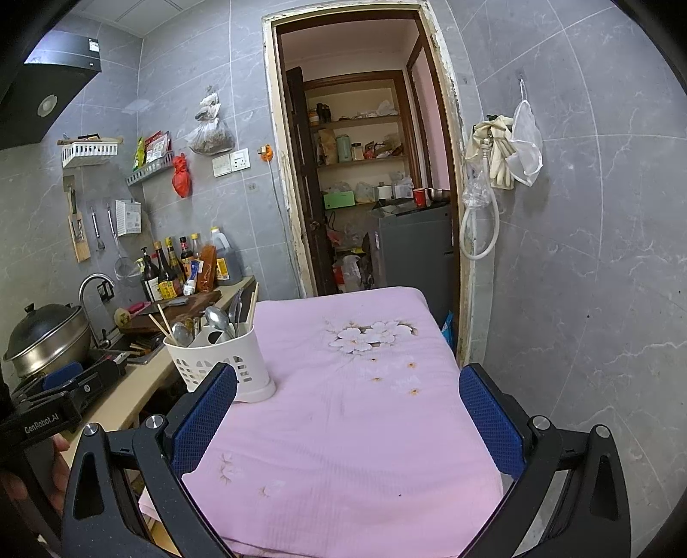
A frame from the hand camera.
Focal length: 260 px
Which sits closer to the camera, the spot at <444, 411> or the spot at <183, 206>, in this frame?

The spot at <444, 411>.

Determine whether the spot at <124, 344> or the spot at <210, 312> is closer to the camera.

The spot at <210, 312>.

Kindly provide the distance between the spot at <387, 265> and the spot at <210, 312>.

113.5cm.

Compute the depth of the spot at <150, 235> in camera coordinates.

100.3cm.

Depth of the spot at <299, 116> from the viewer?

154.1cm.

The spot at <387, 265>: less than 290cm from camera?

Yep.

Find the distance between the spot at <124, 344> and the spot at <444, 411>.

102.5cm.

